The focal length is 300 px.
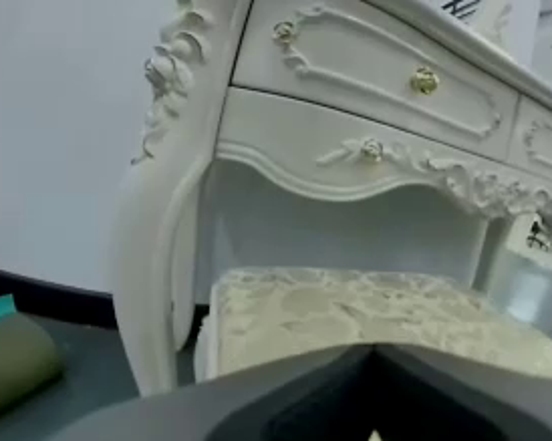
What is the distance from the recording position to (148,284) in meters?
0.31

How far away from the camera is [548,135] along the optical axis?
34.9cm

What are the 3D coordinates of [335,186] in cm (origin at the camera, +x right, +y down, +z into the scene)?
(6.1, -3.6, 30.9)

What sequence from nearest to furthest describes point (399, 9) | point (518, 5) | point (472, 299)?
point (399, 9) < point (472, 299) < point (518, 5)

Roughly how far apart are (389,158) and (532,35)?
0.96 m

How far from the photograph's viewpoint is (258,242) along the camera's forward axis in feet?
2.53

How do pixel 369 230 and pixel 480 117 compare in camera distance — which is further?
pixel 369 230

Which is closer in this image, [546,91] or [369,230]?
[546,91]

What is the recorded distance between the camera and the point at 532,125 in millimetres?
343

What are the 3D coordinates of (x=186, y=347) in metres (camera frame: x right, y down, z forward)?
(-0.233, 0.316, 0.764)

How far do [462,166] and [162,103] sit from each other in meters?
0.36

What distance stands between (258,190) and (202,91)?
1.471 feet

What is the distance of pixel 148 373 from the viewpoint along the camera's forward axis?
35.5 cm

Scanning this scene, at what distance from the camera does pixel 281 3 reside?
25.9 cm

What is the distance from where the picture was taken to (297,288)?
0.954 feet

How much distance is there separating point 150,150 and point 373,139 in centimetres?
22.1

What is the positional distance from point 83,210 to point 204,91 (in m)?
0.57

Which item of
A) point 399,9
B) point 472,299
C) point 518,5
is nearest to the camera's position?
point 399,9

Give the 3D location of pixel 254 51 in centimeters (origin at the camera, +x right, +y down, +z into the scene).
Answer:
(-2.7, -16.4, 27.7)

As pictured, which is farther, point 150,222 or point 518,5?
point 518,5

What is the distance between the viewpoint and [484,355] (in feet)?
0.67

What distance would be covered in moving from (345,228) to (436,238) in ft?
1.01

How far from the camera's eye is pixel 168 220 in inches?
11.85
